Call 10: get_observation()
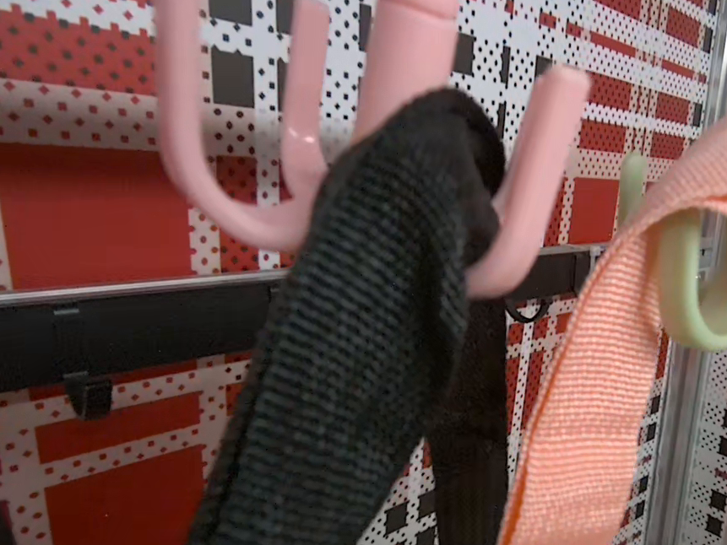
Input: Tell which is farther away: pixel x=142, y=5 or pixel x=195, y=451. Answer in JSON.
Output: {"estimate": "pixel x=195, y=451"}
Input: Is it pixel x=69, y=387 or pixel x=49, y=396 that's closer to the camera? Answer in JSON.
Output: {"estimate": "pixel x=69, y=387"}
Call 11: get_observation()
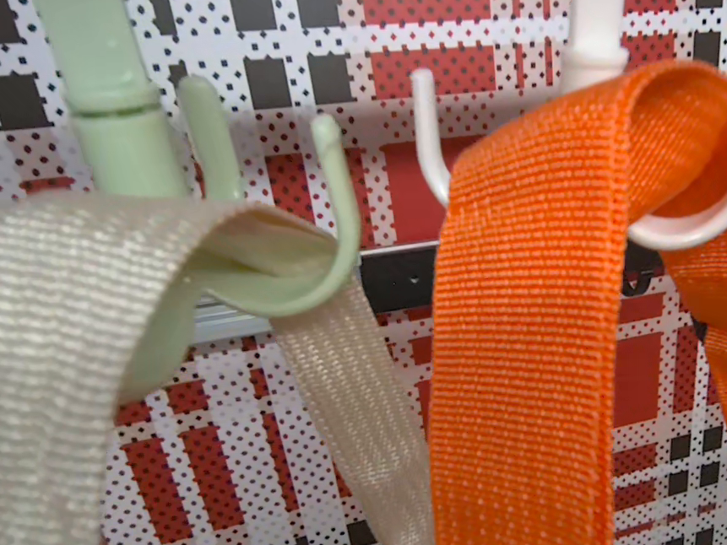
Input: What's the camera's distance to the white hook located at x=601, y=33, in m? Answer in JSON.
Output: {"estimate_m": 0.12}
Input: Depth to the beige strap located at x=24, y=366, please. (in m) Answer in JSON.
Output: {"estimate_m": 0.08}
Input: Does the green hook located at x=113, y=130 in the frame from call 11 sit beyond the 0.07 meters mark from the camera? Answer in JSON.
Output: {"estimate": true}
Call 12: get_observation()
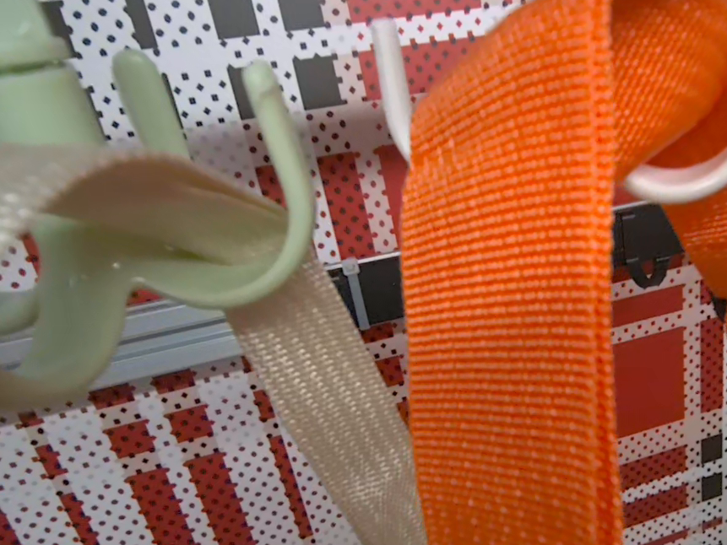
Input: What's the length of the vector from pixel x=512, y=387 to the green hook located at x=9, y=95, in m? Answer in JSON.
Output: {"estimate_m": 0.08}
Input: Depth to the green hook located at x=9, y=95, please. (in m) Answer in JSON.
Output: {"estimate_m": 0.10}
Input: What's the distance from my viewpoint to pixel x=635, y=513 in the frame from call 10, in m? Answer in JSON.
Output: {"estimate_m": 0.62}
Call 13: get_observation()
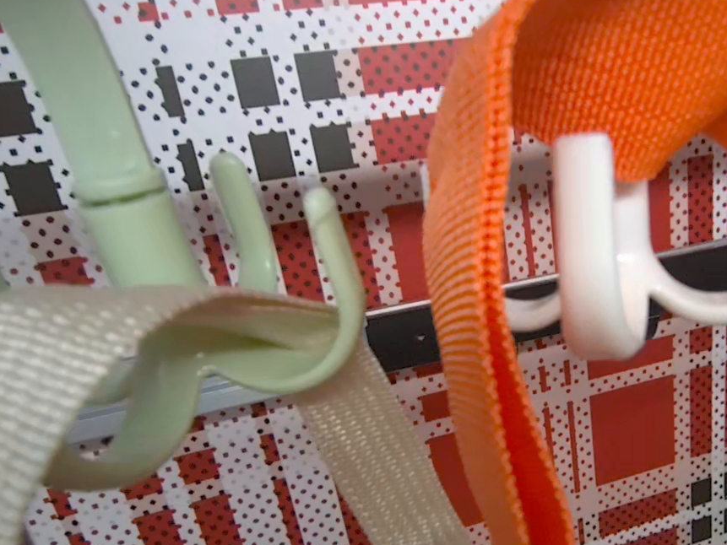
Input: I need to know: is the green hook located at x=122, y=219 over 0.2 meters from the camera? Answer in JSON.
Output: {"estimate": false}
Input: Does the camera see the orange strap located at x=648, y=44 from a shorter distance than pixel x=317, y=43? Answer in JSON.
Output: {"estimate": true}
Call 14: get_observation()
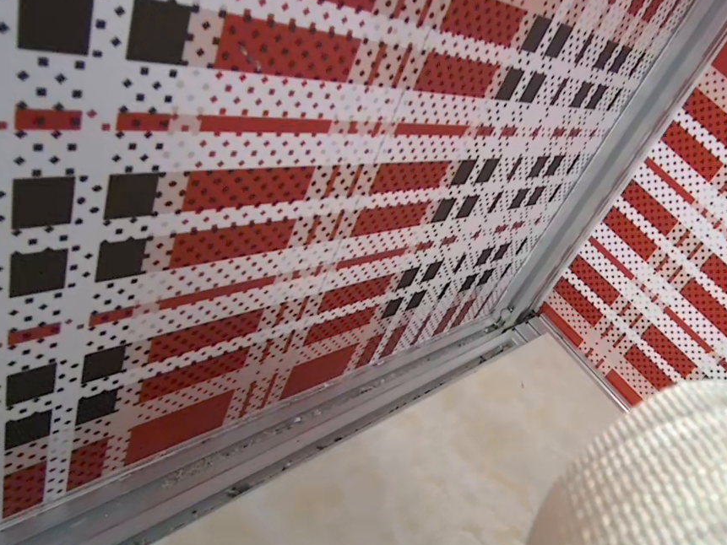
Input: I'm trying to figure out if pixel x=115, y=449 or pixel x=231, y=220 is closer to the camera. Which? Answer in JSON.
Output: {"estimate": "pixel x=231, y=220"}
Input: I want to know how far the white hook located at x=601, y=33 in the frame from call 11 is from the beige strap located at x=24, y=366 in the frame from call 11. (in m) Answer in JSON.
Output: {"estimate_m": 0.11}
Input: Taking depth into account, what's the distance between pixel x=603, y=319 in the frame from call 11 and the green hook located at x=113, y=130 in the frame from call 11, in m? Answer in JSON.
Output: {"estimate_m": 0.09}
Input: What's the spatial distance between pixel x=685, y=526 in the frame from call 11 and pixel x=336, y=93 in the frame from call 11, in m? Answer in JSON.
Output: {"estimate_m": 0.42}
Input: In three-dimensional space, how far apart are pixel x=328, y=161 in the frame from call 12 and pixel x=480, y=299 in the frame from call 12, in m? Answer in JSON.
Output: {"estimate_m": 0.26}
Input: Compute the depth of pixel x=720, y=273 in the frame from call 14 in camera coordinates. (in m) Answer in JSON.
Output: {"estimate_m": 0.52}
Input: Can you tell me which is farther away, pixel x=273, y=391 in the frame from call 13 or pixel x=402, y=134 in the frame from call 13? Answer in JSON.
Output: {"estimate": "pixel x=402, y=134 in the frame from call 13"}
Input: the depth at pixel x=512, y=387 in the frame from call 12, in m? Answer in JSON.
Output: {"estimate_m": 0.07}
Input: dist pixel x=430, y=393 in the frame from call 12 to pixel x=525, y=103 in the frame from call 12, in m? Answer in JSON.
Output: {"estimate_m": 0.04}
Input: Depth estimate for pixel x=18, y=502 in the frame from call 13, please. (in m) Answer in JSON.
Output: {"estimate_m": 0.08}
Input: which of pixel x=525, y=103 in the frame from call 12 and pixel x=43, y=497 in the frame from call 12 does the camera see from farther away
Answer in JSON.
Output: {"estimate": "pixel x=43, y=497 in the frame from call 12"}
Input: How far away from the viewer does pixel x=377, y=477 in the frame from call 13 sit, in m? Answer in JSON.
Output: {"estimate_m": 0.15}
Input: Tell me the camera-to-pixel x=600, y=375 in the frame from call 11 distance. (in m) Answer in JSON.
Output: {"estimate_m": 0.08}
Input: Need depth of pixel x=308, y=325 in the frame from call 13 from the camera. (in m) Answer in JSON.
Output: {"estimate_m": 0.12}
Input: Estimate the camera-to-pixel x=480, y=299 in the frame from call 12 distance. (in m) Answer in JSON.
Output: {"estimate_m": 0.08}
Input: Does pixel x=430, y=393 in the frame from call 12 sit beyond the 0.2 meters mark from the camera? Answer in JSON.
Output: {"estimate": false}
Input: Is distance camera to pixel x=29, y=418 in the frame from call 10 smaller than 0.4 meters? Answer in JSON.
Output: {"estimate": true}
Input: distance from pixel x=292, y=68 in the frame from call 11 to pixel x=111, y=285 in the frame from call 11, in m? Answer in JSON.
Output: {"estimate_m": 0.26}
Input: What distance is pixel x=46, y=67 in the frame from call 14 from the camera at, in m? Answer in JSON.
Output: {"estimate_m": 0.22}
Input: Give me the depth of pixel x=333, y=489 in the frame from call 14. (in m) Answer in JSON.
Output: {"estimate_m": 0.39}
